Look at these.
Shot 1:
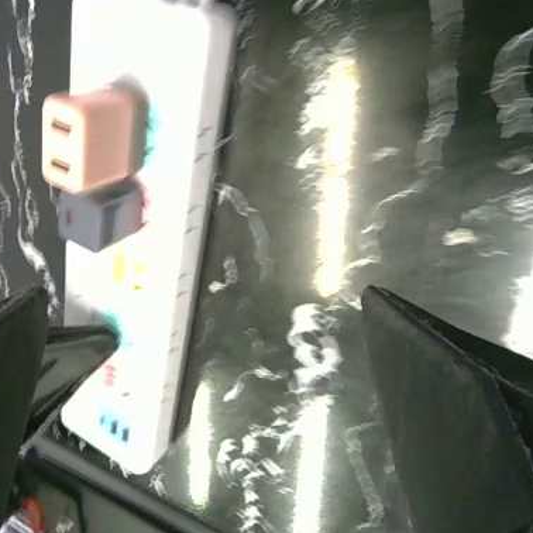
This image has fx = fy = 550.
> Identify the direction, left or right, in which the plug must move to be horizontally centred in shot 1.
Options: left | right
right
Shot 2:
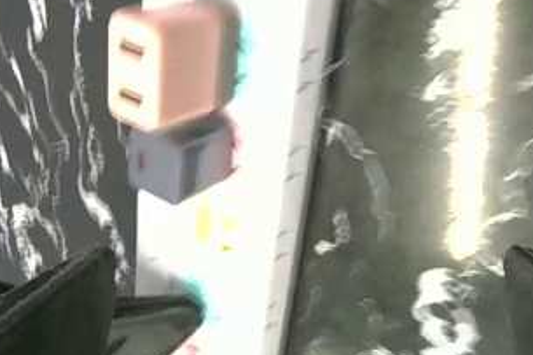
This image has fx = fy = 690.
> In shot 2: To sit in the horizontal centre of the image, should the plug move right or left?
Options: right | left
right
